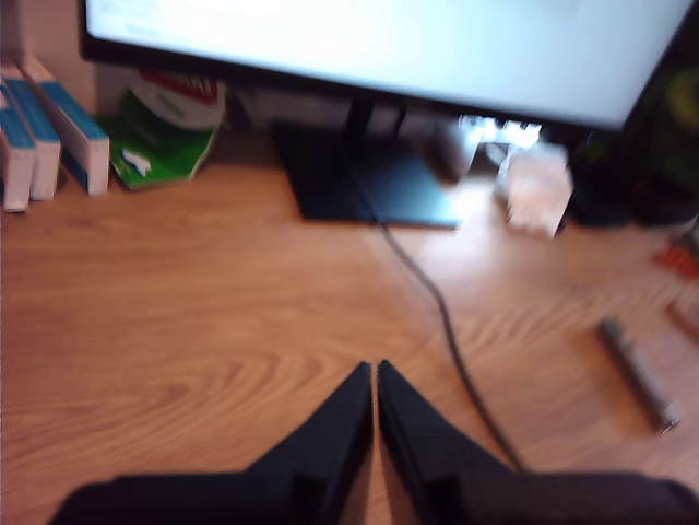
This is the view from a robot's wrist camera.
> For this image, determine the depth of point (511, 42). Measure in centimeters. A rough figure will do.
46 cm.
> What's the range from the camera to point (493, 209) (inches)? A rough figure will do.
24 in.
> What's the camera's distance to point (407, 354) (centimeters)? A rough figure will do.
39 cm.
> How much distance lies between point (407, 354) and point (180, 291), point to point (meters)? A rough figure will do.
0.18 m.
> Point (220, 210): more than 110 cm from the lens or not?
No.
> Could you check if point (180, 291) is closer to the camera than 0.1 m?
No.
